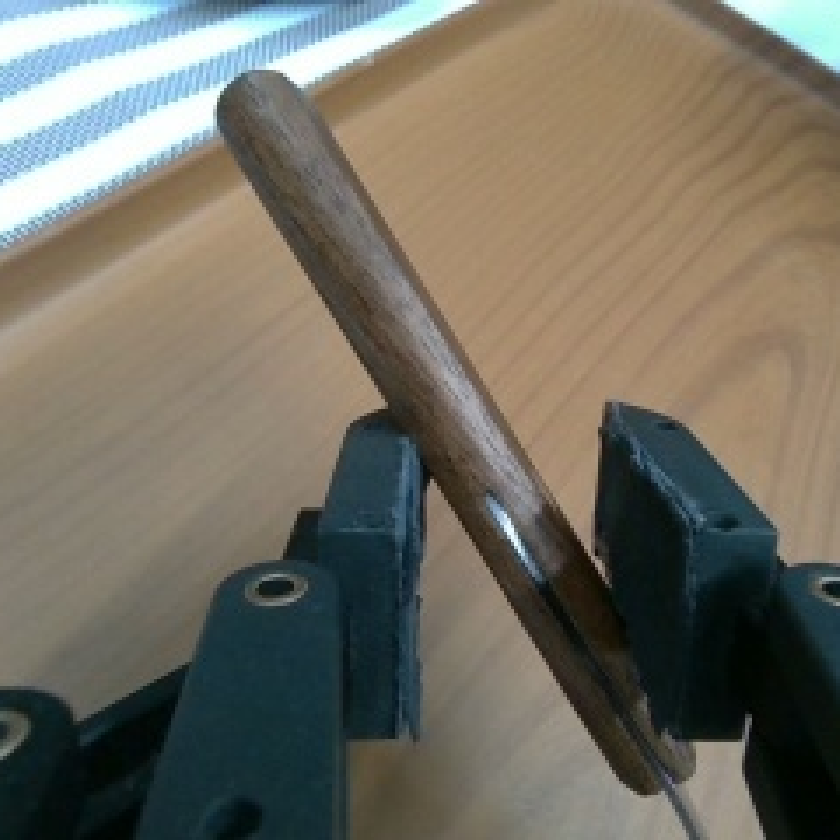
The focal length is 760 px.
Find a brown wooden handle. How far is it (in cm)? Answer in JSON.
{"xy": [386, 299], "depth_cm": 8.8}
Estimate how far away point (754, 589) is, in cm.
7.4
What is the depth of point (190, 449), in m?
0.143
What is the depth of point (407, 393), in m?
0.088
